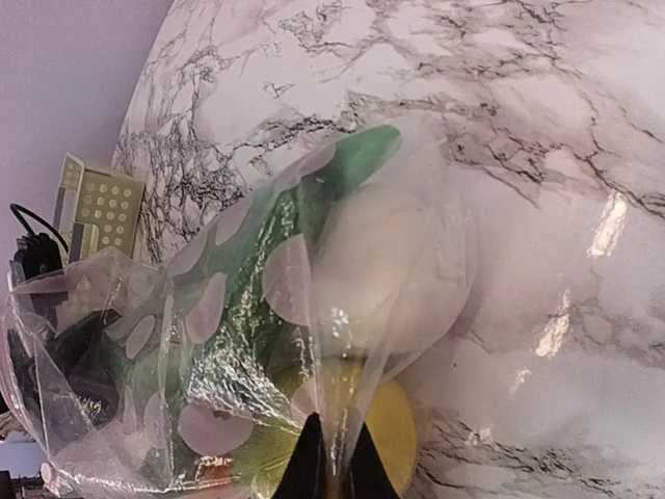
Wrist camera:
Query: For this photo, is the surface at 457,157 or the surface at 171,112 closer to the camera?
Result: The surface at 457,157.
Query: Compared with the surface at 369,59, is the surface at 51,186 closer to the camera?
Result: No.
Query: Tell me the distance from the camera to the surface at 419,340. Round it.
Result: 13 cm.
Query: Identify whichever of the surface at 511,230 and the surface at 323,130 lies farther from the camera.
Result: The surface at 323,130.
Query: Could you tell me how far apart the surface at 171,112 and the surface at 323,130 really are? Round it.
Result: 25 cm.
